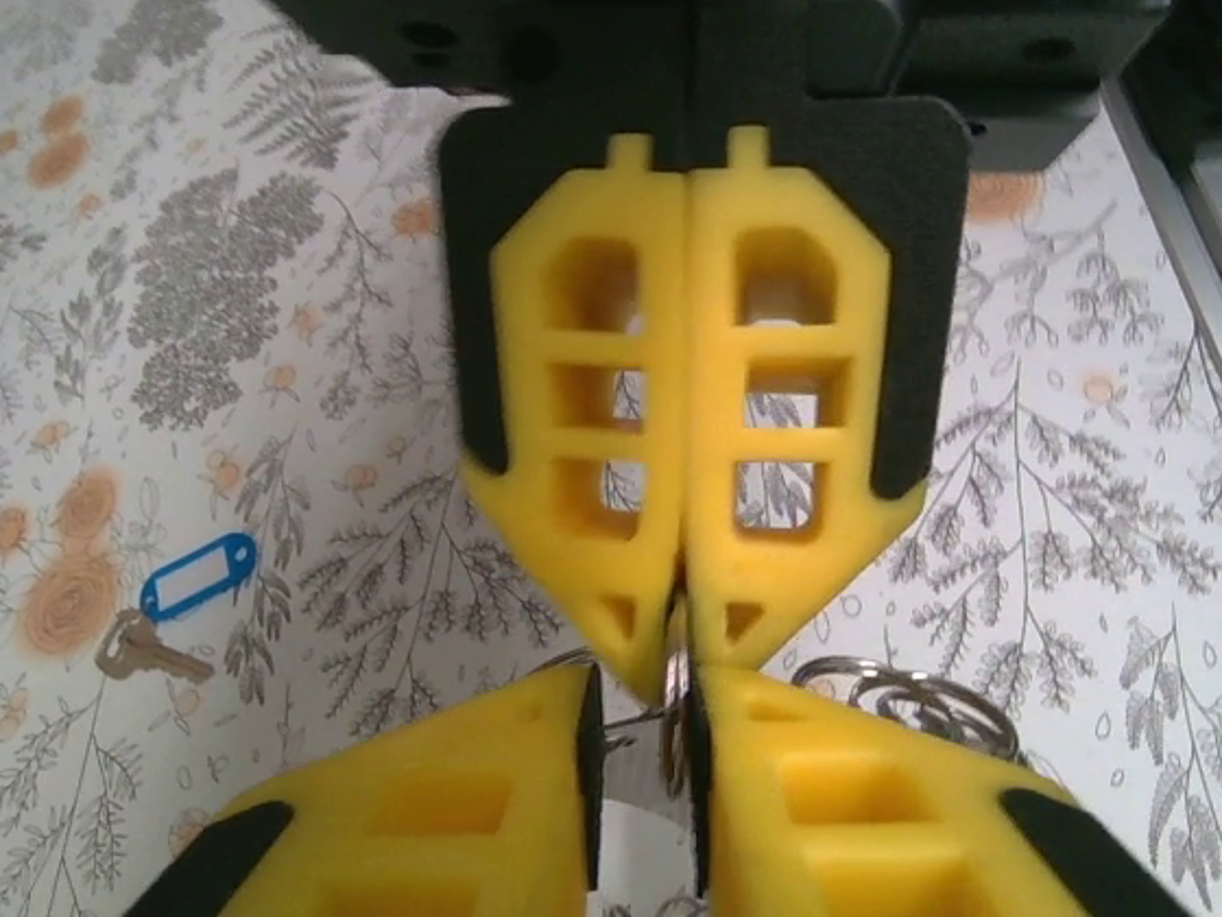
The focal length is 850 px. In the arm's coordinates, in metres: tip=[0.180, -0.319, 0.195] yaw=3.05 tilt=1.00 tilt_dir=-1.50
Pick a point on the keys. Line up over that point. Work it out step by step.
Keys: pixel (182, 597)
Where the gripper would land: (653, 711)
Gap right in the image ≈ -0.227 m
Gap up in the image ≈ 0.082 m
Image right, in the arm's axes = (cos(yaw), sin(yaw)) = (cos(3.05), sin(3.05)) = (-0.996, 0.091)
Image up, in the arm's axes = (-sin(yaw), cos(yaw)) = (-0.091, -0.996)
Move = gap right · image right + gap up · image up = -0.227 · (-0.996, 0.091) + 0.082 · (-0.091, -0.996) = (0.219, -0.102) m
Target = tip + move = (0.180, -0.319) + (0.219, -0.102) = (0.399, -0.421) m
Distance to move = √(0.219² + (-0.102)²) = 0.242 m
Lined up to begin with (within 0.02 m)? 0.242 ≥ 0.02, so no
